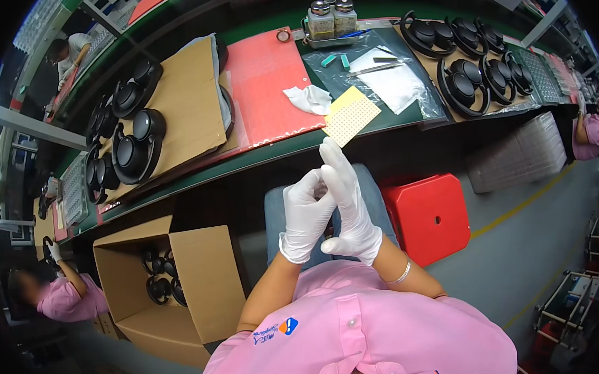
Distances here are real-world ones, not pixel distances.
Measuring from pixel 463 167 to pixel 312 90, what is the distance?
119.0cm

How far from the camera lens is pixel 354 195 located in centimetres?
25.4

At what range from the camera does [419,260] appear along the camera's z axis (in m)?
0.620

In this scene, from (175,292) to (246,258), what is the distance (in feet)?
1.584

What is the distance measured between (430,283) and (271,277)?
29.0 cm

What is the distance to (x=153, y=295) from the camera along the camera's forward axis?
0.848 metres

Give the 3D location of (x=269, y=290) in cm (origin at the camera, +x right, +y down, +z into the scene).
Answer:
(-5.0, 17.2, 32.4)

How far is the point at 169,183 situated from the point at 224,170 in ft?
0.489

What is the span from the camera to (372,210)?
53.1 centimetres

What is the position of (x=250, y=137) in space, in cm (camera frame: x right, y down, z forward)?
(-10.2, -10.3, 42.7)

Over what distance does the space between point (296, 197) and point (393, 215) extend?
536mm

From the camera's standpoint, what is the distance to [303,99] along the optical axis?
41.0 centimetres

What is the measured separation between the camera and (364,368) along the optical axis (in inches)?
5.73

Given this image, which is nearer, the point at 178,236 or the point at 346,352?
the point at 346,352

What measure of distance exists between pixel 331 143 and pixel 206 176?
1.014 ft

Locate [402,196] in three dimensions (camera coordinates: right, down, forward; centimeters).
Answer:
(34.5, 3.1, 65.6)

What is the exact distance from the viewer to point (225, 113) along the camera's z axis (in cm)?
38.3

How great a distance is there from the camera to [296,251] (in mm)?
310

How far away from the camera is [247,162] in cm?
43.0
